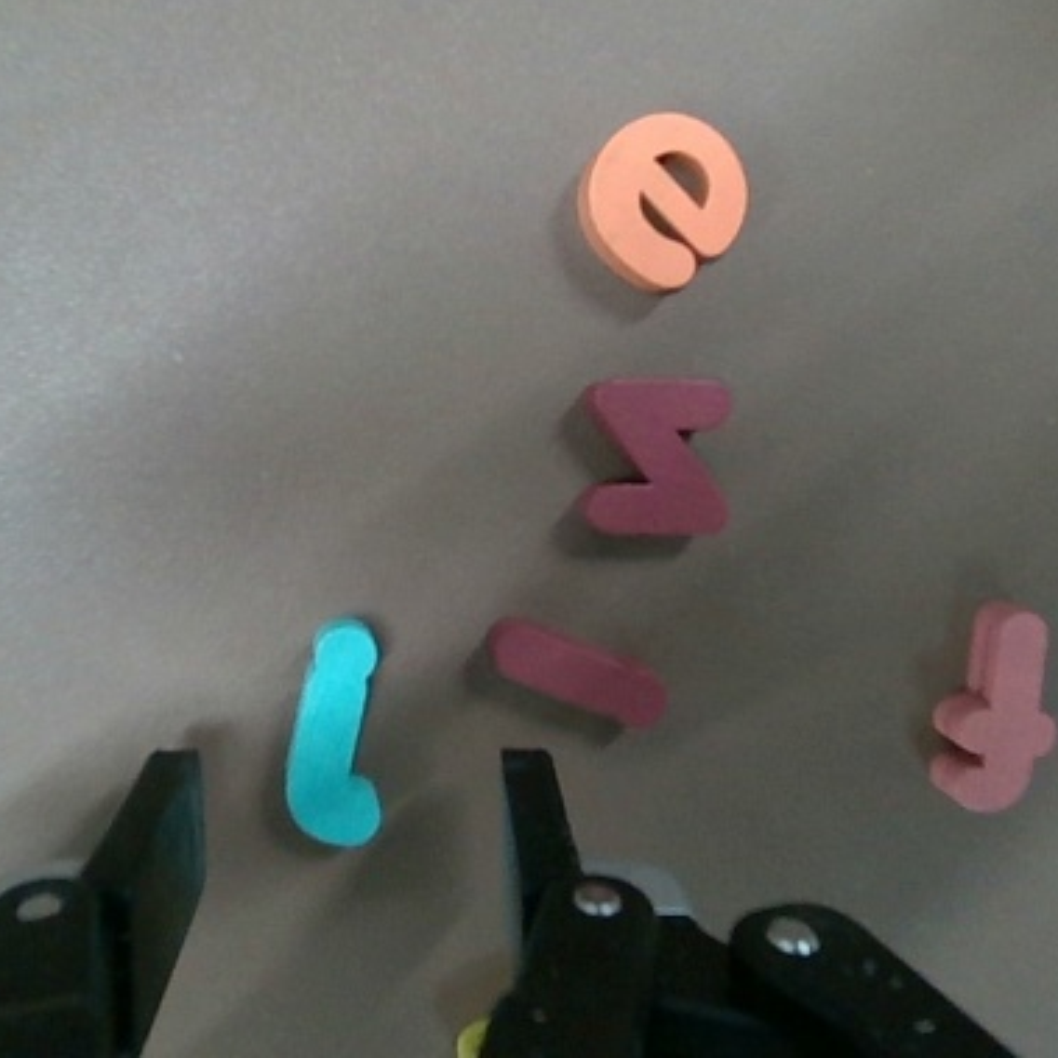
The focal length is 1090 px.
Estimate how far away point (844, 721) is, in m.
0.179
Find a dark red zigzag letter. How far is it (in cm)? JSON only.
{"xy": [654, 459], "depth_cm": 16.8}
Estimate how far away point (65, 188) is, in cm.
16.3
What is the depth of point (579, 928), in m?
0.111
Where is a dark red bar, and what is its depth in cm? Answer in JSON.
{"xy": [576, 671], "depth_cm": 16.7}
